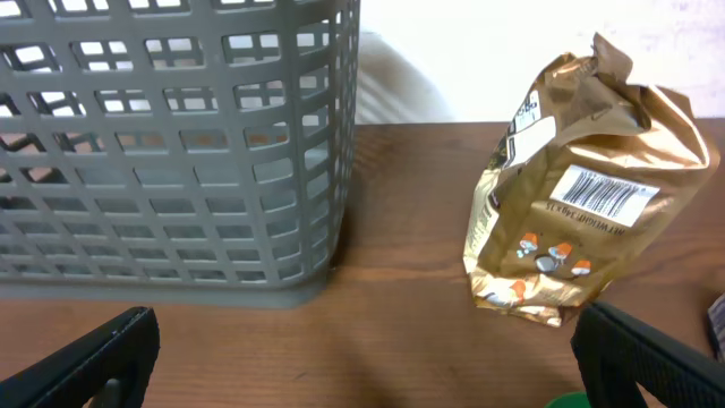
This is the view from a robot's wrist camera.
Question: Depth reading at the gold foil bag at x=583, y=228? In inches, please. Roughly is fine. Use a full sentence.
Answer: The estimated depth of the gold foil bag at x=583, y=228 from the camera is 9 inches.

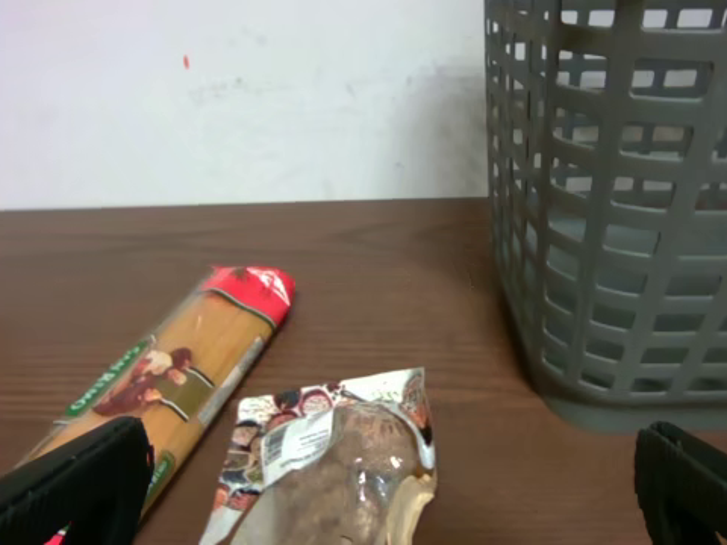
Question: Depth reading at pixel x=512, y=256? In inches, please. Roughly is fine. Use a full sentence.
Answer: The estimated depth of pixel x=512, y=256 from the camera is 13 inches.

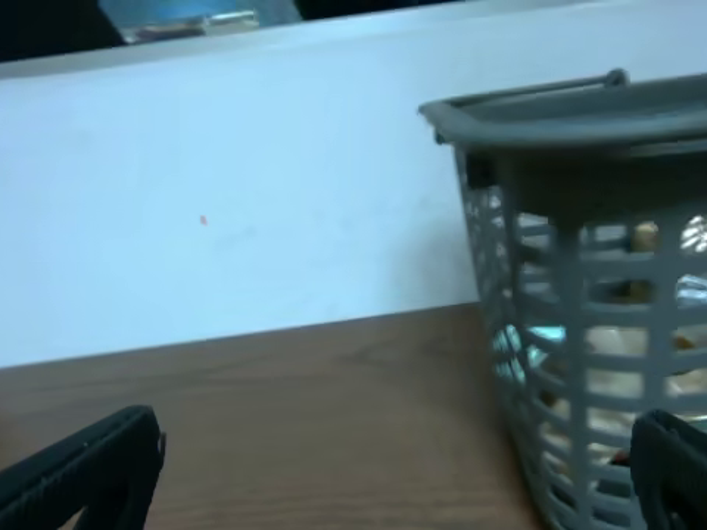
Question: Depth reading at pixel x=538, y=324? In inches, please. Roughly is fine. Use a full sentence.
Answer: The estimated depth of pixel x=538, y=324 from the camera is 8 inches.

